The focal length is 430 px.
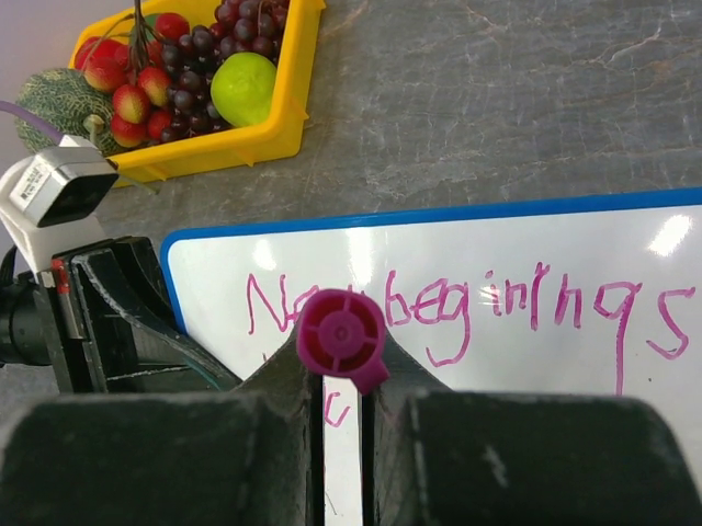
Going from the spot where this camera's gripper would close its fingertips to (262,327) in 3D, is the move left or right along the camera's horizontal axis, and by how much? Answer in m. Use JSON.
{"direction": "left", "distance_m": 0.047}

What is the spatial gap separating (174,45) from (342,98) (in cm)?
20.3

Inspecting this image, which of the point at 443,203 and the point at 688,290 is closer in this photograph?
the point at 688,290

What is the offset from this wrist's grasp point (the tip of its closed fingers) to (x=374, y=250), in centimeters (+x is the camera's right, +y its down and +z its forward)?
(1.4, -2.5, 5.4)

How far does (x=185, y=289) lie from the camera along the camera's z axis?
0.260 metres

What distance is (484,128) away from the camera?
1.168 feet

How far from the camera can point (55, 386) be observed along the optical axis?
46.9 centimetres

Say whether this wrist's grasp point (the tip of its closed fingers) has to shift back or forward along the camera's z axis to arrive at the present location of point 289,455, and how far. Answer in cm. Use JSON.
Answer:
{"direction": "back", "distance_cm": 9.9}

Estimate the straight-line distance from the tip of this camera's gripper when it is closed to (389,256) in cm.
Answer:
6.0

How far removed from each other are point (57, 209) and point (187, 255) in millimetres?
75

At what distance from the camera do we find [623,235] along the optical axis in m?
0.160

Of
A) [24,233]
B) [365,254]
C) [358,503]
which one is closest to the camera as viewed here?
[365,254]

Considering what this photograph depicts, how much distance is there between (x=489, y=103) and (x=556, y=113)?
0.055 metres

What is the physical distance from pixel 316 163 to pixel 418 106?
10.9 centimetres

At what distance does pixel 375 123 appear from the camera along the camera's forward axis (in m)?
0.405

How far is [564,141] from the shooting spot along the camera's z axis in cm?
32.4

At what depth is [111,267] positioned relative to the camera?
251 millimetres

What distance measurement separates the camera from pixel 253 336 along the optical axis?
0.818 ft

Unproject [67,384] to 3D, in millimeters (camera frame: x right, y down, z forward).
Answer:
(-166, 71, 249)

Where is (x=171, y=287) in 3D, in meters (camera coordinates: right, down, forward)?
(-0.110, 0.015, 0.264)

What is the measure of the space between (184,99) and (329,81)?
154mm

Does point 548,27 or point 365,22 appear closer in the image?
point 548,27

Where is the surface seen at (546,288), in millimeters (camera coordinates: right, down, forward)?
(82, 10, 177)

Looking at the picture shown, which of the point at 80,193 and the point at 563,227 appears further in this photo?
the point at 80,193

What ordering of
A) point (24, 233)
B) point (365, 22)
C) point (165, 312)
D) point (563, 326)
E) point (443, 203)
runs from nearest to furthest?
point (563, 326) → point (24, 233) → point (165, 312) → point (443, 203) → point (365, 22)

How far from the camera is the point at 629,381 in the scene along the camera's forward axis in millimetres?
174

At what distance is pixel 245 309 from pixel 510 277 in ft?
0.475
